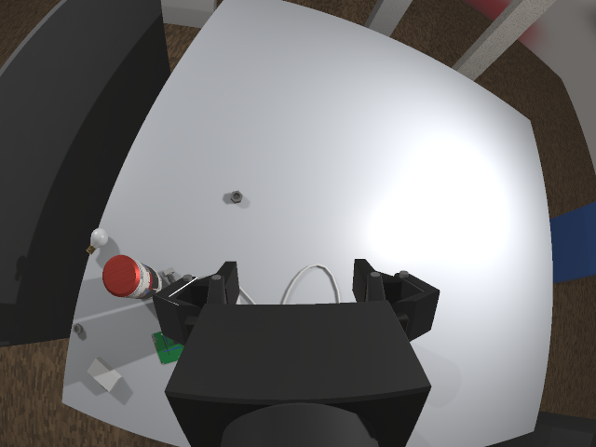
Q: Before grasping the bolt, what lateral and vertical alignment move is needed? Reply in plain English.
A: Shift it 20.0 centimetres to the left and 13.1 centimetres down.
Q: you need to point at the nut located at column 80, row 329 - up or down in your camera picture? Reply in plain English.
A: I'd say down.
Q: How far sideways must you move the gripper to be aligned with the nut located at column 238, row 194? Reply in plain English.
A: It's 9.7 centimetres to the left.
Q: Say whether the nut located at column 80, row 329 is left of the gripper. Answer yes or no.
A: yes
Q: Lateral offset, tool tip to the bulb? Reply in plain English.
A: 32.3 centimetres to the left, roughly.
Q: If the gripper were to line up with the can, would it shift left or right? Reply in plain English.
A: Confirmed: left.
